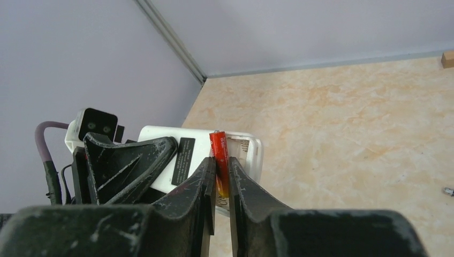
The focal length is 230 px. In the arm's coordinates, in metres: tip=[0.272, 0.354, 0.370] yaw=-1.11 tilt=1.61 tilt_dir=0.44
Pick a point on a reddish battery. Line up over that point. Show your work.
Reddish battery: at (218, 138)
Where the gripper would land: (220, 161)
Offset right in the picture ≈ 0.005 m
Offset up in the picture ≈ 0.006 m
Picture right, in the arm's axes = (cos(yaw), sin(yaw)) = (cos(-1.11), sin(-1.11)) = (0.445, -0.896)
Picture up, in the arm's axes = (-sin(yaw), cos(yaw)) = (0.896, 0.445)
Move = offset right * picture right + offset up * picture up = 0.005 * (0.445, -0.896) + 0.006 * (0.896, 0.445) = (0.008, -0.002) m
Goal = tip + move = (0.272, 0.354) + (0.008, -0.002) = (0.280, 0.352) m
Length of the move = sqrt(0.008^2 + (-0.002)^2) = 0.008 m
Lined up already (within 0.02 m)? 0.008 < 0.02, so yes
